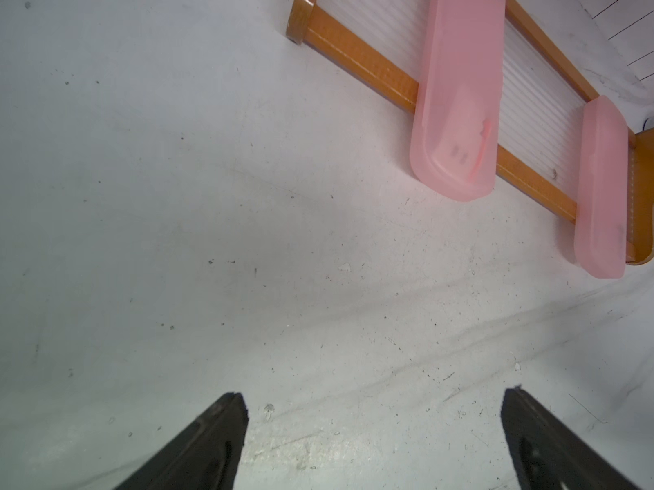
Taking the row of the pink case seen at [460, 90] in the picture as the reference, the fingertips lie below it.
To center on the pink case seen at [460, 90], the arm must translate right.
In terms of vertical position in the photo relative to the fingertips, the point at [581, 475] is further down.
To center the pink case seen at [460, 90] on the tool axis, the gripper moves 0.07 meters right and 0.09 meters up.
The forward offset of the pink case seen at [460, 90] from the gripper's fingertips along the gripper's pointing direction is 0.17 meters.
